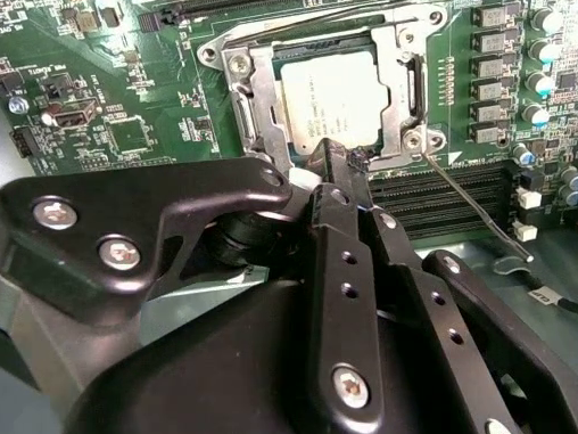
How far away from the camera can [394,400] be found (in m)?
0.075

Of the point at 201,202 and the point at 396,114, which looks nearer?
the point at 201,202

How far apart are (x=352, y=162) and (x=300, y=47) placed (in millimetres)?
60

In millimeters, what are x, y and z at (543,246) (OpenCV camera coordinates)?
(133, 15, 230)

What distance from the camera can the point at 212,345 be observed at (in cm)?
7.1

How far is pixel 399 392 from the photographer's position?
0.077 metres

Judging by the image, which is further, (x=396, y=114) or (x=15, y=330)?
(x=396, y=114)

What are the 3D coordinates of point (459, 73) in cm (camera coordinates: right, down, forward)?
(7.4, -6.2, 18.9)

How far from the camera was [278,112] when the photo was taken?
0.192m

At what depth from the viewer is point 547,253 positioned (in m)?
0.226

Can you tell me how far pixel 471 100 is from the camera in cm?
19.6

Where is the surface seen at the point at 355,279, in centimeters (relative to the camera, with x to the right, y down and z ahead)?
(1.3, 1.2, 9.0)

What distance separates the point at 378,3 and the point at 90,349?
0.160m

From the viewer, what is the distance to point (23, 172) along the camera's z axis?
0.232 meters

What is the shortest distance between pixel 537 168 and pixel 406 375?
0.177 metres

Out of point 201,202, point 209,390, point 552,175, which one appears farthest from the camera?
point 552,175

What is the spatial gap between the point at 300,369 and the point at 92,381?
3.0 centimetres

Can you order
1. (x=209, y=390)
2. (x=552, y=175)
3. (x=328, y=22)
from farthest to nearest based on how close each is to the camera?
1. (x=552, y=175)
2. (x=328, y=22)
3. (x=209, y=390)

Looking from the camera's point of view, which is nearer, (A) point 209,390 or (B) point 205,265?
(A) point 209,390

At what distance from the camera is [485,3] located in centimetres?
17.3

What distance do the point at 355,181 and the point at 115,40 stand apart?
117 millimetres

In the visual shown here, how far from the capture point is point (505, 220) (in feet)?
0.739
